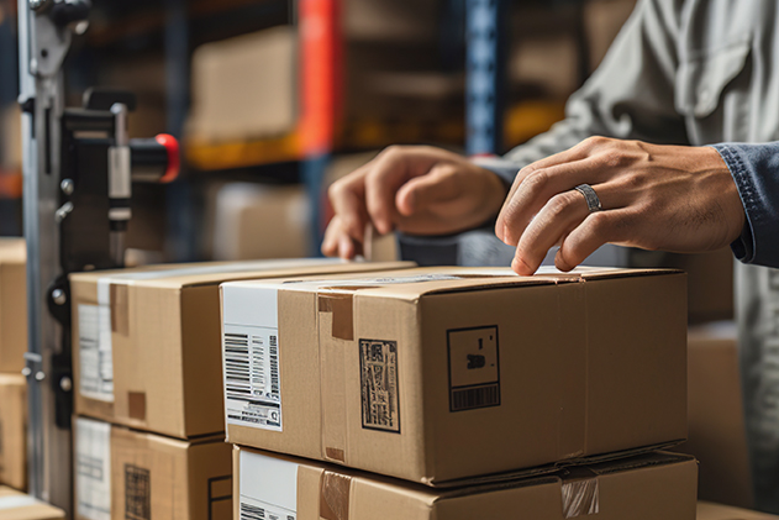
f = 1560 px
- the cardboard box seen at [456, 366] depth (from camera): 0.94 metres
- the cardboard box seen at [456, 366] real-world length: 0.29 metres
